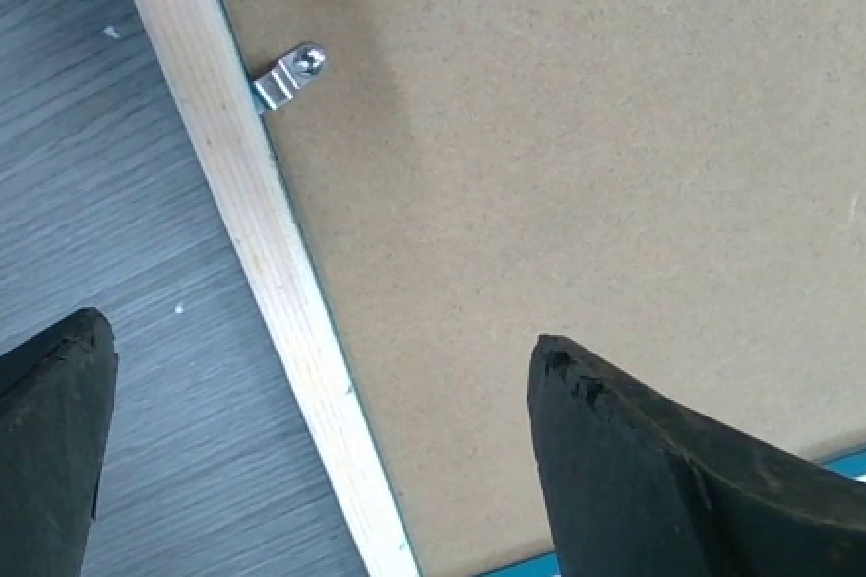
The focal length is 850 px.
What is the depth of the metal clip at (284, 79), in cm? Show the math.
Actual size ≈ 1.8 cm
Opposite edges: (257, 103), (321, 48)
Size in the image = √((321 − 257)² + (103 − 48)²) = 84 px
Depth = focal length × actual size ÷ size in the image = 850 × 1.8 ÷ 84 = 18.2 cm
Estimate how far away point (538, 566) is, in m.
0.28
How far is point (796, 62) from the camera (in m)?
0.20
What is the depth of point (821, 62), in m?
0.21
